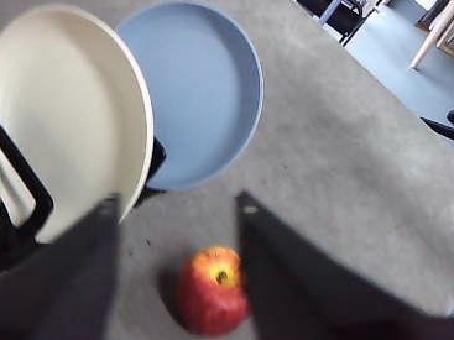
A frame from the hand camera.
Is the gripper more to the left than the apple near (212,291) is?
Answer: Yes
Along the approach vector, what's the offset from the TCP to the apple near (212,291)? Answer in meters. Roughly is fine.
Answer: 0.28 meters
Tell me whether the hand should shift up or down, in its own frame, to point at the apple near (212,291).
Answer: Down
